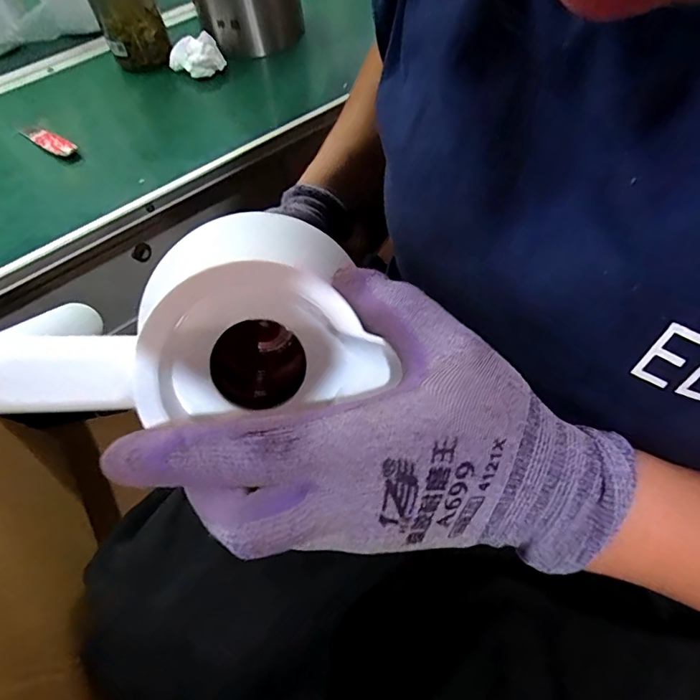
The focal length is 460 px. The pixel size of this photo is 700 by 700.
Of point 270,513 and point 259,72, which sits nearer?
point 270,513

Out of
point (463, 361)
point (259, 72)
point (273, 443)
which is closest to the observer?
point (273, 443)

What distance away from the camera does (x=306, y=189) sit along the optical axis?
1.270 ft

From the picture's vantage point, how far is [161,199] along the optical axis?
44.9 centimetres

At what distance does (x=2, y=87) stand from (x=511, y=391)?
780mm

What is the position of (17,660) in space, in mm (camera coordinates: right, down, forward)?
(-196, 183, 271)

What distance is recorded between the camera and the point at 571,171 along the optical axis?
176mm

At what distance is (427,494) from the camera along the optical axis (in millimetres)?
159

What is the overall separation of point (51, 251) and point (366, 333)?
368 millimetres

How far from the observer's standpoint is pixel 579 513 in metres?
0.169

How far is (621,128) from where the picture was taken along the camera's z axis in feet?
0.530

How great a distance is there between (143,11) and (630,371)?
678mm

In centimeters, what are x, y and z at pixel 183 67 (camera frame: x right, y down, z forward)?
(-20.4, -34.6, 56.2)

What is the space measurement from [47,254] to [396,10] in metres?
0.353

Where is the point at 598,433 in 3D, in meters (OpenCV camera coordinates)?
(0.099, 0.033, 0.183)

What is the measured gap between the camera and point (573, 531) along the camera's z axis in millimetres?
171

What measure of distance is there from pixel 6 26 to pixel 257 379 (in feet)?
2.719

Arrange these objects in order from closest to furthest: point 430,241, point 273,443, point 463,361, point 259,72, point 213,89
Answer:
point 273,443 → point 463,361 → point 430,241 → point 213,89 → point 259,72

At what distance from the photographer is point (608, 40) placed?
16.0 cm

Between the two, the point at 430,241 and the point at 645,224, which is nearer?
the point at 645,224

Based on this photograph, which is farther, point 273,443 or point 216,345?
point 216,345

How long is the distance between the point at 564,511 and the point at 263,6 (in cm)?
65.9

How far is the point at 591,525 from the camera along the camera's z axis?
6.64 inches
